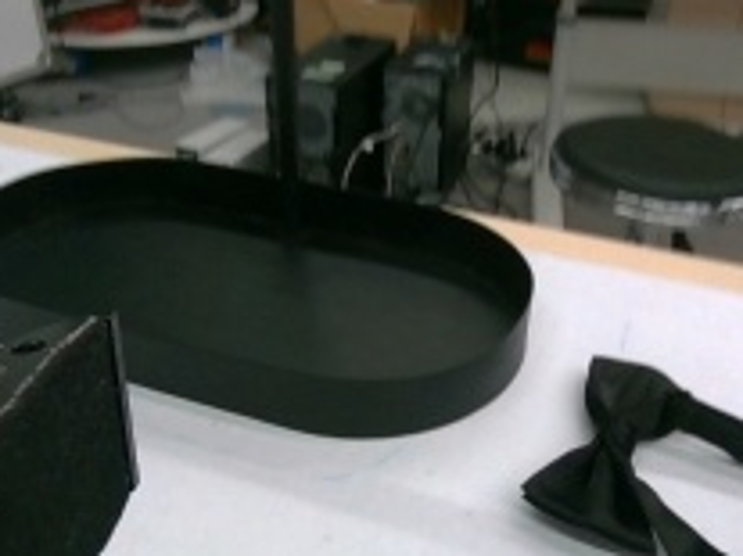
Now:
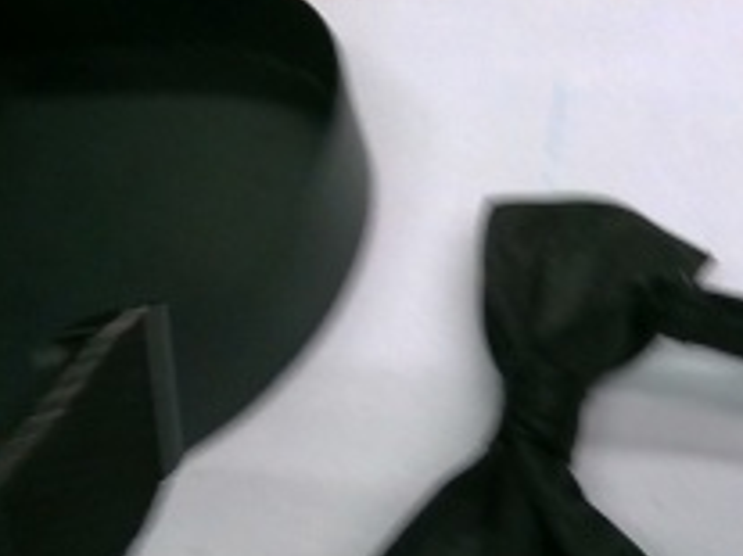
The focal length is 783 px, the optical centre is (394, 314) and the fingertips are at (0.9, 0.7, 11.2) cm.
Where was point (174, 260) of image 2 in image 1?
[412, 349]
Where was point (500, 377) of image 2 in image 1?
[594, 423]
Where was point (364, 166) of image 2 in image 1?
[526, 331]
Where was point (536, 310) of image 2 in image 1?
[622, 395]
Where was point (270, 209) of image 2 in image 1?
[467, 340]
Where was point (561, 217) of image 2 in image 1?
[632, 364]
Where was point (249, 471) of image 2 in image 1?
[456, 445]
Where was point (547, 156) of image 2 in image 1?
[619, 348]
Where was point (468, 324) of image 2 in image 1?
[576, 405]
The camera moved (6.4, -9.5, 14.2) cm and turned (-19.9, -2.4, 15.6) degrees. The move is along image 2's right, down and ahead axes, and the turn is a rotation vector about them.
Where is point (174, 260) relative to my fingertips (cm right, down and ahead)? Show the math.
Same point in image 1: (412, 349)
Lens distortion: small
Without the rotation = (412, 349) rotated by (19.9, 2.4, -15.6) degrees = (417, 62)
Parallax in x = 417 - 174 = 243 px
Pixels from centre = 417 - 394 = 23 px
Depth = (focal length * move right - pixels from centre * move ahead) / parallax = (783 * 6.4 - 23 * 14.2) / 243 = (5011.2 - 326.6) / 243 = 4684.6 / 243 = 19.3 cm
Right of the camera = (x - centre x) * depth / focal length = (174 - 394) * 19.3 / 783 = -5.4 cm
Down from the camera = (y - centre y) * depth / focal length = (260 - 314) * 19.3 / 783 = -1.3 cm
From the fingertips = (right, down, depth) - fingertips = (-5.4, -1.3, 19.3) - (0.9, 0.7, 11.2) = (-6.3, -2.0, 8.1) cm
Between the fingers? no
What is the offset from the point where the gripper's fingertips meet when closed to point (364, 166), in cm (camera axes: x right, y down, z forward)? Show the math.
Same point in image 1: (526, 331)
Lens distortion: small
Without the rotation = (526, 331) rotated by (19.9, 2.4, -15.6) degrees = (530, 7)
Parallax in x = 530 - 364 = 166 px
Pixels from centre = 530 - 394 = 136 px
Depth = (focal length * move right - pixels from centre * move ahead) / parallax = (783 * 6.4 - 136 * 14.2) / 166 = (5011.2 - 1931.2) / 166 = 3080 / 166 = 18.6 cm
Right of the camera = (x - centre x) * depth / focal length = (364 - 394) * 18.6 / 783 = -0.7 cm
Down from the camera = (y - centre y) * depth / focal length = (166 - 314) * 18.6 / 783 = -3.5 cm
From the fingertips = (right, down, depth) - fingertips = (-0.7, -3.5, 18.6) - (0.9, 0.7, 11.2) = (-1.6, -4.2, 7.4) cm
Between the fingers? no
